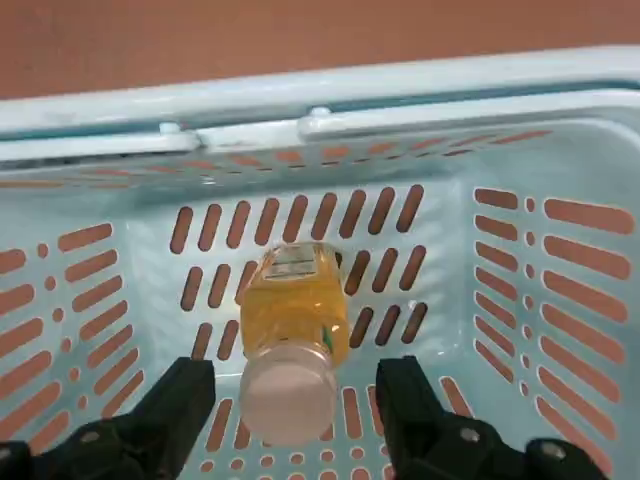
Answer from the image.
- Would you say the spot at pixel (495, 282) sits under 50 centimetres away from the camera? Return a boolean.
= True
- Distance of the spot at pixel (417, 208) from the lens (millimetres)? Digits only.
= 294
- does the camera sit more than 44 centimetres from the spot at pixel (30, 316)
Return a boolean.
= False
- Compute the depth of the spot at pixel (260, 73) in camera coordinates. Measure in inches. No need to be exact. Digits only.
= 11
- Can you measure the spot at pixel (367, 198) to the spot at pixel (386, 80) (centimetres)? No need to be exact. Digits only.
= 19
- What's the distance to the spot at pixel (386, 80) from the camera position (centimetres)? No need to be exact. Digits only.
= 11
